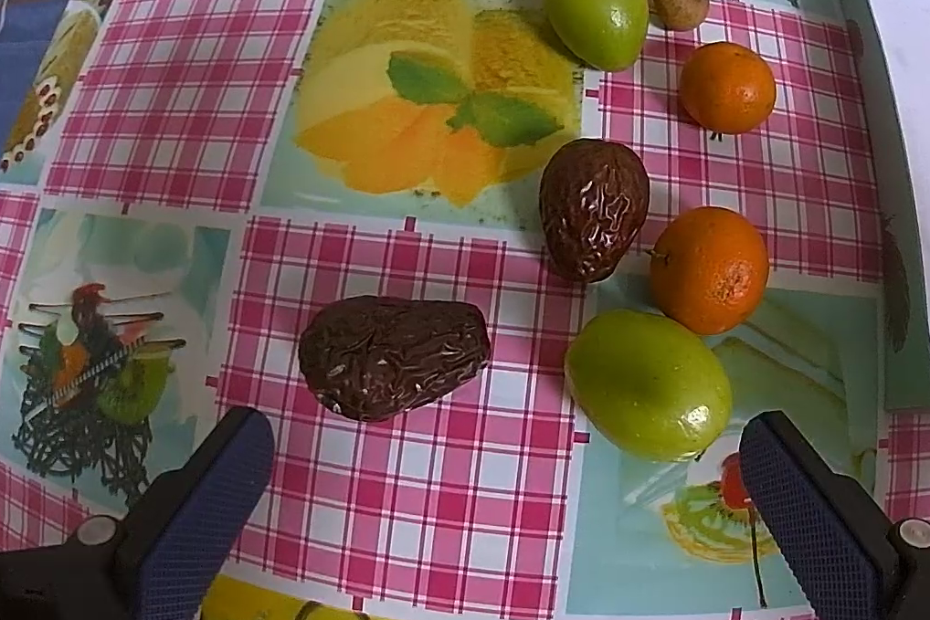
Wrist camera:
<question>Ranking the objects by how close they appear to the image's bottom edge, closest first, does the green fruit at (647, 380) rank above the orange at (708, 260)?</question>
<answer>Yes.</answer>
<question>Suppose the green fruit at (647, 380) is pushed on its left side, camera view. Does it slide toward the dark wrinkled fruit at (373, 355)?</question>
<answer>No.</answer>
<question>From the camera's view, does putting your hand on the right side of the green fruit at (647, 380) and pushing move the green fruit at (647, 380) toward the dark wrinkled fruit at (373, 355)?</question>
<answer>Yes.</answer>
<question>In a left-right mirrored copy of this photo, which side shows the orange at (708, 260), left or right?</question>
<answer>Left.</answer>
